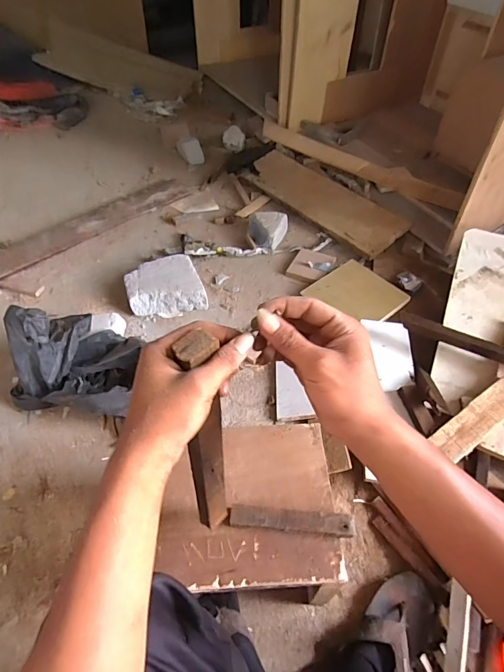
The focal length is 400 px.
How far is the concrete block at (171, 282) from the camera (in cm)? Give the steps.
Opposite edges: (127, 298), (201, 280)
Real size: about 21.5 cm
Size in pixels = sqrt((201 - 127)^2 + (298 - 280)^2) = 76 px
Distance = focal length * real size / size in pixels = 400 * 21.5 / 76 = 113.2 cm
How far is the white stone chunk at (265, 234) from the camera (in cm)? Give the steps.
Opposite edges: (246, 231), (287, 231)
Real size: about 13.0 cm
Size in pixels = 287 - 246 = 41 px
Distance = focal length * real size / size in pixels = 400 * 13.0 / 41 = 126.8 cm
